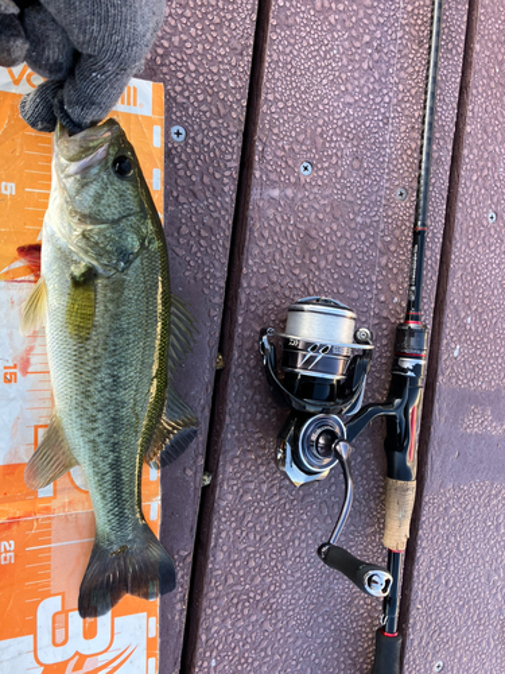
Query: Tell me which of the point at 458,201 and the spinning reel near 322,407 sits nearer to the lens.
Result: spinning reel near 322,407
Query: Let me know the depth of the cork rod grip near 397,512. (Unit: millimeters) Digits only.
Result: 376
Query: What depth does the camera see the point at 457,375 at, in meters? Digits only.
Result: 0.417
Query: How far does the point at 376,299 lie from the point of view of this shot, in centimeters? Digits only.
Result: 39.0
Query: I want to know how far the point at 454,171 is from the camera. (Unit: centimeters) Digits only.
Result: 41.1
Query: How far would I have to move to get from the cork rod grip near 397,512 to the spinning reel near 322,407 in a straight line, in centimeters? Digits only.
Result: 8.6
